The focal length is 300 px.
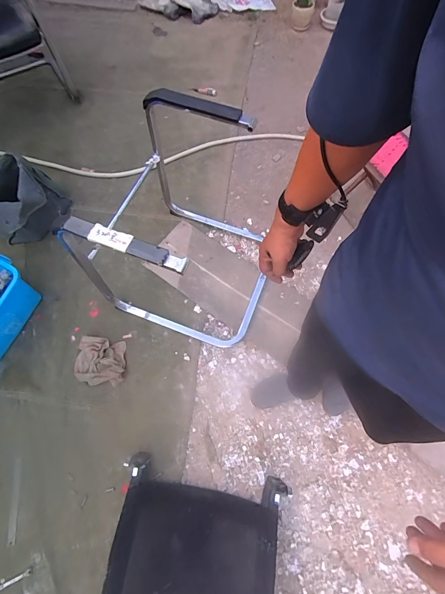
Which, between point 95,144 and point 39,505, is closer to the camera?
point 39,505

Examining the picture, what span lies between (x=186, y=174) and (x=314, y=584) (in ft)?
5.53

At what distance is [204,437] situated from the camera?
1055mm

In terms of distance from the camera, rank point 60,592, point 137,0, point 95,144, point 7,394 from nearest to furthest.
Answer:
point 60,592 < point 7,394 < point 95,144 < point 137,0

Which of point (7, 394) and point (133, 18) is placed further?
point (133, 18)

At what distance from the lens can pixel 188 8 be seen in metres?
1.88

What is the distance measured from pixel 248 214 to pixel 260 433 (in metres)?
0.94

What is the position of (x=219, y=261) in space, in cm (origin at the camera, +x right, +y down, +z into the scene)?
(-1.5, -15.8, 132.1)

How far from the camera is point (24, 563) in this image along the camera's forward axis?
90.8 cm

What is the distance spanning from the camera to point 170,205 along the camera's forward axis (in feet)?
4.44

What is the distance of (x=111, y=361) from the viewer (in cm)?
112.9

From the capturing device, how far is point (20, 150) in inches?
62.74

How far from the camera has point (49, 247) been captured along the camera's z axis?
1411 mm

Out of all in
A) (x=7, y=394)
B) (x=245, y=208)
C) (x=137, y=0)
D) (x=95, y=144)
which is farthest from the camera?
(x=137, y=0)

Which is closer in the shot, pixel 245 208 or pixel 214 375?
pixel 214 375

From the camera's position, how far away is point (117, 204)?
1.44 meters

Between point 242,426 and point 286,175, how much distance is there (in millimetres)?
1162

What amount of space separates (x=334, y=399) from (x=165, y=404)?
58.9cm

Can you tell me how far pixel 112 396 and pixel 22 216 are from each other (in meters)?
0.78

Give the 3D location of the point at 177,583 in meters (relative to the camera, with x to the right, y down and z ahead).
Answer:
(-0.124, 0.794, 0.843)

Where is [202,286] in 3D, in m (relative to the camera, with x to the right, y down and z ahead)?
(-0.083, -0.047, 1.274)

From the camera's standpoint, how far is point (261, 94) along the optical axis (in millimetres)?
1654

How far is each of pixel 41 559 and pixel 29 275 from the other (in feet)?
3.46
